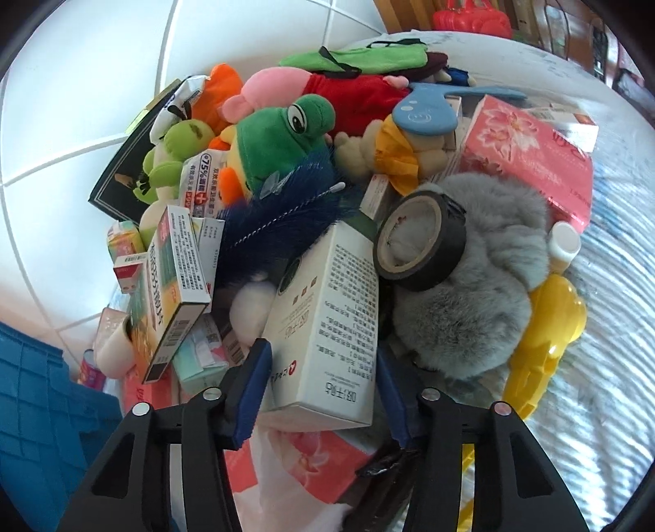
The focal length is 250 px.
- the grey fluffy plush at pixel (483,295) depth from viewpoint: 0.103m
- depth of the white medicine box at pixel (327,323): 0.106m
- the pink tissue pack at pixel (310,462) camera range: 0.120m
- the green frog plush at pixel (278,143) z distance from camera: 0.164m
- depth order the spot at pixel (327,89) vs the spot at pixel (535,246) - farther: the spot at pixel (327,89)
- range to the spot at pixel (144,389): 0.214m
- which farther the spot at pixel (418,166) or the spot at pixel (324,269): the spot at pixel (418,166)
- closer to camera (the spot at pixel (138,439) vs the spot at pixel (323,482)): the spot at pixel (138,439)
